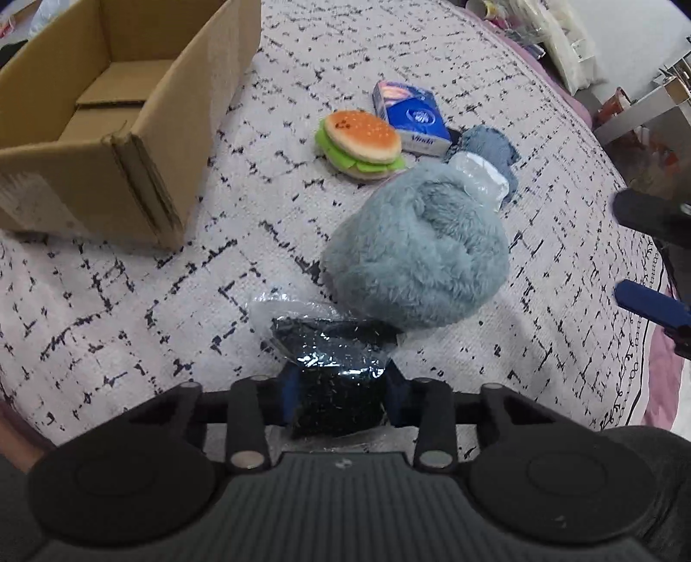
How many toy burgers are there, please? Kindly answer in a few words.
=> One toy burger.
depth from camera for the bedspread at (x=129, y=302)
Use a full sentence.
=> The image puts the bedspread at (x=129, y=302) at a depth of 15.0 centimetres.
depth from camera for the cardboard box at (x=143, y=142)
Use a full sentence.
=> The cardboard box at (x=143, y=142) is at a depth of 8.4 centimetres.
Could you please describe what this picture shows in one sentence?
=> A black gripper is at a dark item in clear plastic wrapping on a white cloth with dark speckles, near a fluffy grey-blue object, a toy burger, a small blue and white box and an open cardboard box.
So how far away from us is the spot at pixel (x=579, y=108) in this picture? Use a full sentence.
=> The distance from the camera to the spot at pixel (x=579, y=108) is 40.5 centimetres.
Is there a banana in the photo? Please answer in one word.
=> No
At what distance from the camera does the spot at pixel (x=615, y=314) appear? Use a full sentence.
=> Relative to the camera, the spot at pixel (x=615, y=314) sits at a depth of 25.5 centimetres.
